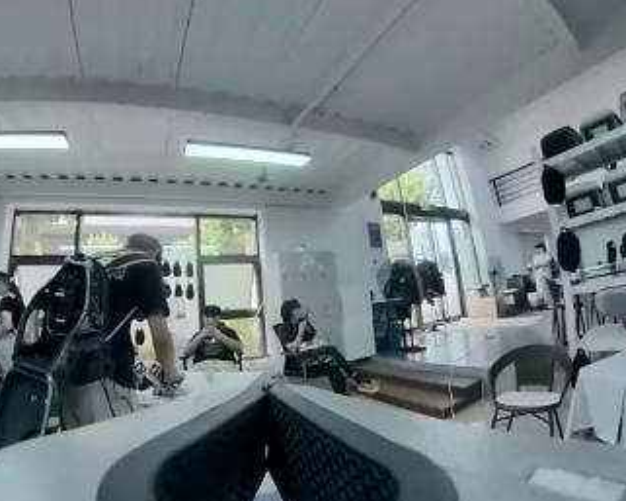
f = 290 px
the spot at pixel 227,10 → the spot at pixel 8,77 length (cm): 177
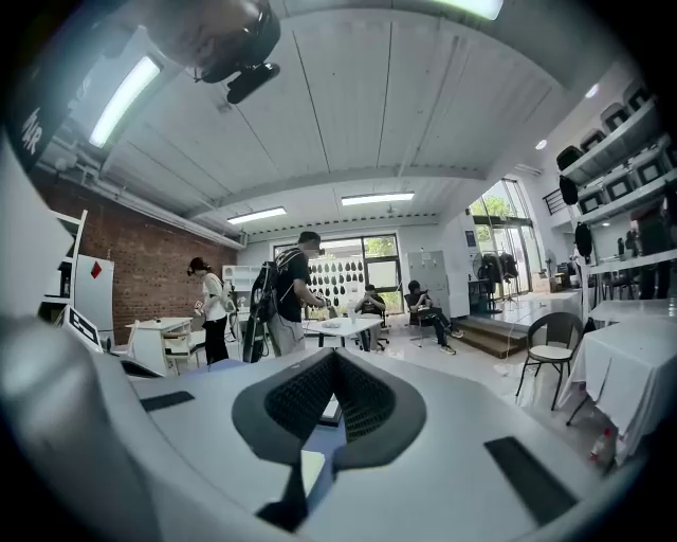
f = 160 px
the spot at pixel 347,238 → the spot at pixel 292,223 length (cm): 157
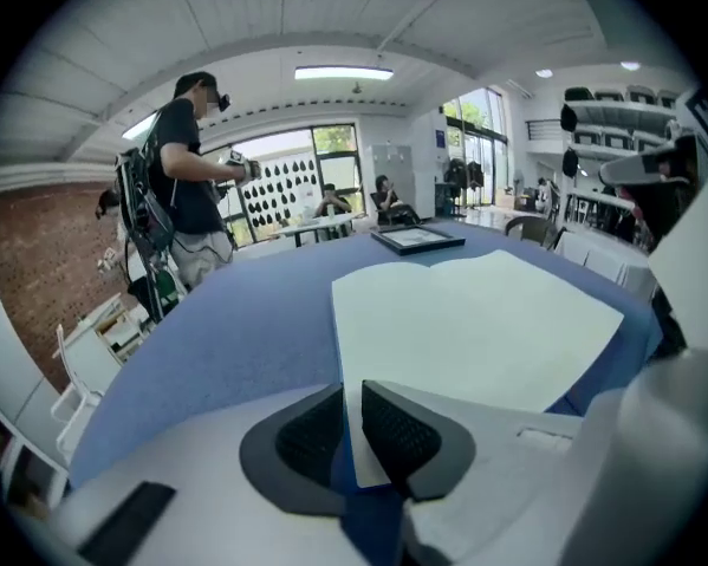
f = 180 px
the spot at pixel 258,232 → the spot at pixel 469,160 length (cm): 612
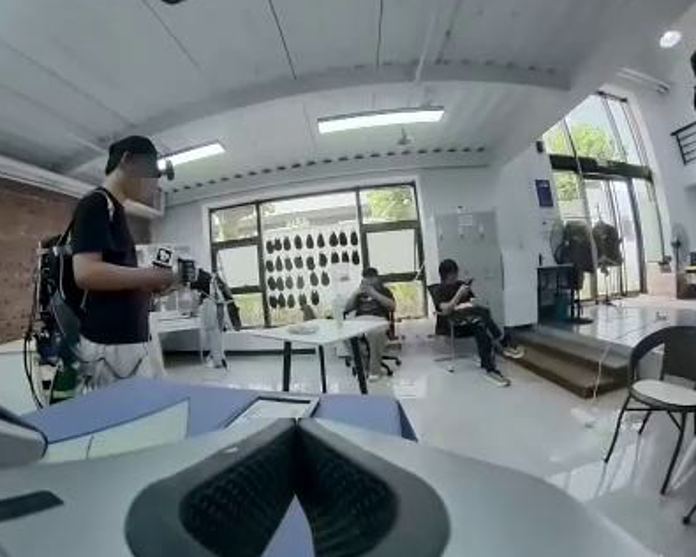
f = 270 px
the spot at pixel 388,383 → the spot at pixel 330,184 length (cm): 313
